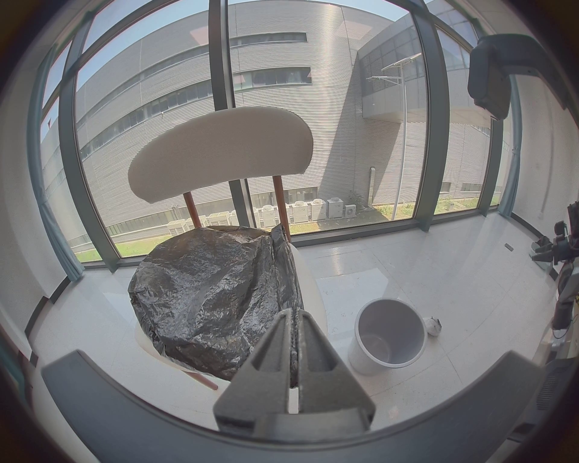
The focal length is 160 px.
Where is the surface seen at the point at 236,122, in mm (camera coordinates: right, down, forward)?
(-110, -231, 280)

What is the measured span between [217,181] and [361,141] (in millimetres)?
917

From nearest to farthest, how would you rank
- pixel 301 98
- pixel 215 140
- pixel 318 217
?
pixel 215 140 → pixel 301 98 → pixel 318 217

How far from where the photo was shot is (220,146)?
0.300 m

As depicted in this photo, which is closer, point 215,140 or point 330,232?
point 215,140

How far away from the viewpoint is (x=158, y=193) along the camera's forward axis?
33.0 cm

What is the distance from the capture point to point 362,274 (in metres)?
0.819

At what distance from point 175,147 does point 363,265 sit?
99.8 cm

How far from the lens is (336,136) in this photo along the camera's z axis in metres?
0.822

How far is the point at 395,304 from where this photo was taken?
0.416m

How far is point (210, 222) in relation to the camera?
3.148 feet

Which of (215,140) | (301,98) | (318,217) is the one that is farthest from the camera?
(318,217)

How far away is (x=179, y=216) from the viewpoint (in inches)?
35.90

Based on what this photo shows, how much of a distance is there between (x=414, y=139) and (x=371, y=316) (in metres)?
1.237

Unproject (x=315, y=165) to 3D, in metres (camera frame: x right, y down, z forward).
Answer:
(0.162, -0.405, 0.901)

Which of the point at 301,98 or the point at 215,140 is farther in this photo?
the point at 301,98

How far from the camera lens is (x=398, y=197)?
1073mm

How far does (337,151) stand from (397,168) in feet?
1.648

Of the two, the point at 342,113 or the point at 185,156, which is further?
the point at 342,113

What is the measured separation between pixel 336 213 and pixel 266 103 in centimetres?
81.7

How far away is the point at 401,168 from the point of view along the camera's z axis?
0.959 meters

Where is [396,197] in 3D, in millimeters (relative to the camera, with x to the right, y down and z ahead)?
(848, -269, 1070)

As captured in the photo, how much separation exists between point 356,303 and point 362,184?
2.489 ft
